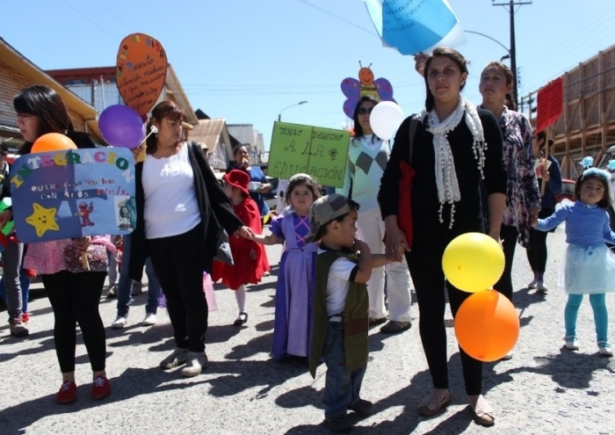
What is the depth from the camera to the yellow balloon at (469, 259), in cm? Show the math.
Edge pixels: (441, 262), (505, 262)
Real size across the view: about 29.9 cm
Size in the image = 505 - 441 = 64 px
Focal length: about 550 px
Distance = focal length * real size / size in the image = 550 * 29.9 / 64 = 257.0 cm
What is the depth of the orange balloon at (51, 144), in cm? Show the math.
Edge pixels: (30, 150), (76, 146)
Real size across the view: about 27.4 cm
Size in the image = sqrt((76 - 30)^2 + (150 - 146)^2) = 46 px
Distance = focal length * real size / size in the image = 550 * 27.4 / 46 = 327.6 cm
